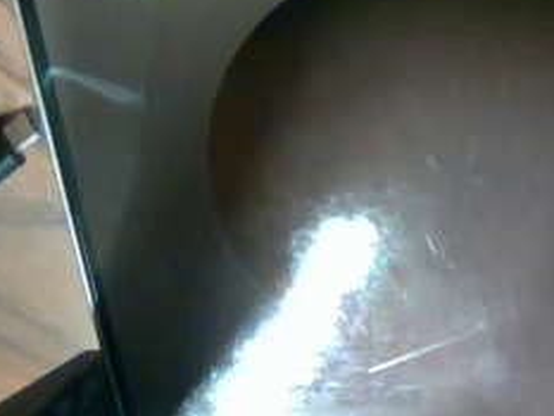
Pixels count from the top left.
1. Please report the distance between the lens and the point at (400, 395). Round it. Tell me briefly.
The camera is 0.09 m from the point at (400, 395).
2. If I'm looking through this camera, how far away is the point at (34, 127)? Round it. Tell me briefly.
Roughly 0.19 m.
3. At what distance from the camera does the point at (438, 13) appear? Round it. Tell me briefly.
The point at (438, 13) sits about 0.07 m away.
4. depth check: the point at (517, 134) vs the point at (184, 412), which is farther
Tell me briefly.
My answer is the point at (184, 412).
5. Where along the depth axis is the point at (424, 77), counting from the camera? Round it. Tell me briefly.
Looks like 0.07 m.
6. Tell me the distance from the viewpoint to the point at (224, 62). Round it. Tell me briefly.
It's roughly 0.07 m from the lens.
